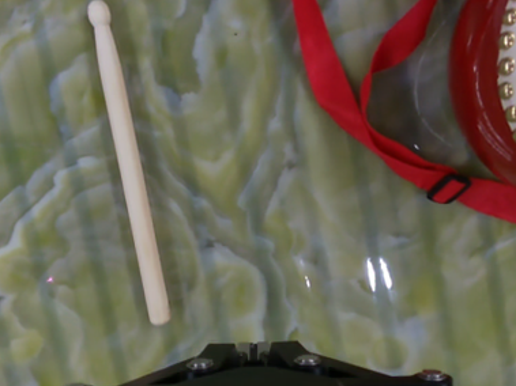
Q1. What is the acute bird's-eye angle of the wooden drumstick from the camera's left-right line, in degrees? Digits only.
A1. 80

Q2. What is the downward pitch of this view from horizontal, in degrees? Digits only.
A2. 83

